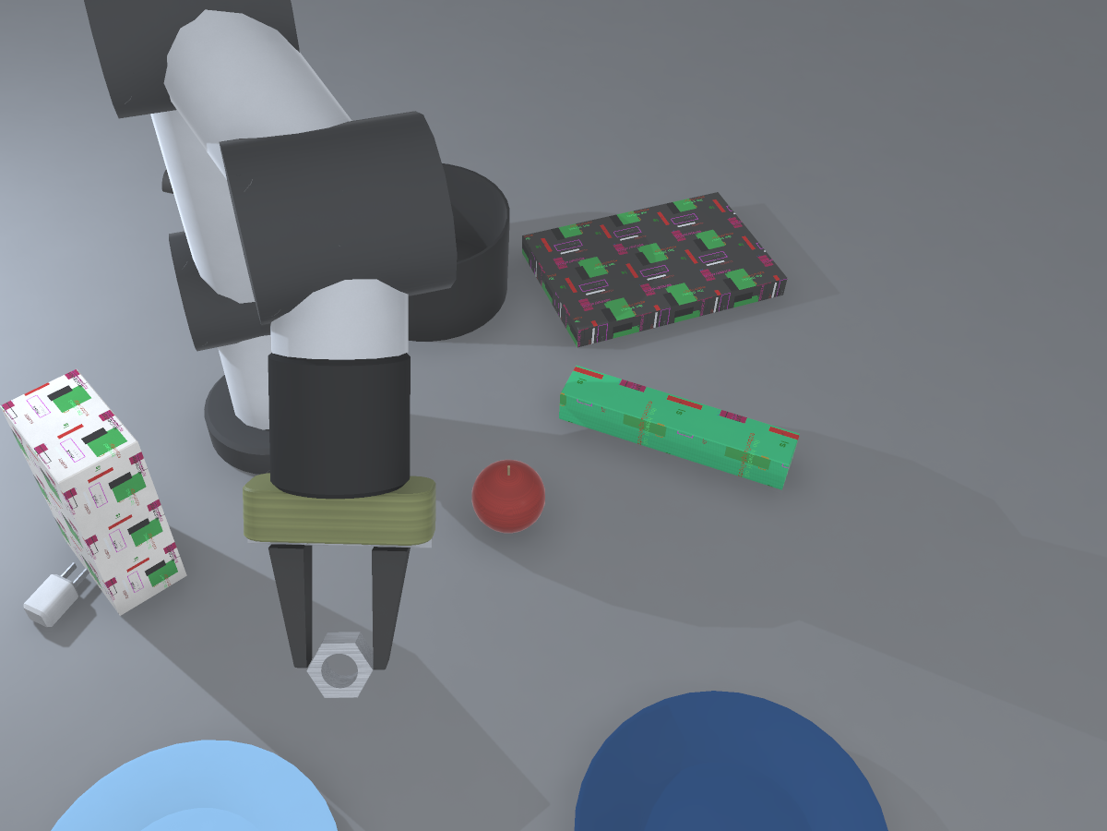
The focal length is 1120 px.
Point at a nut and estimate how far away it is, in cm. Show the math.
Position in the image: (336, 681)
Opposite edges: (324, 697), (360, 633)
Apparent span = √((360 − 324)² + (697 − 633)²) = 73 px
Actual span ≈ 4.1 cm
Depth = focal length × actual span ÷ apparent span = 1120 × 4.1 ÷ 73 = 62.9 cm
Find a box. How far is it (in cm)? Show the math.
Position in the image: (678, 427)
Opposite edges: (562, 388), (791, 462)
Apparent span = √((791 − 562)² + (462 − 388)²) = 241 px
Actual span ≈ 21.4 cm
Depth = focal length × actual span ÷ apparent span = 1120 × 21.4 ÷ 241 = 99.5 cm
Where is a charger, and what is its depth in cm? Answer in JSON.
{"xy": [53, 597], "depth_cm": 86.9}
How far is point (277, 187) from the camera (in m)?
0.53
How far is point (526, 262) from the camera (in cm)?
119.4
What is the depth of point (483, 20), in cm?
154.0
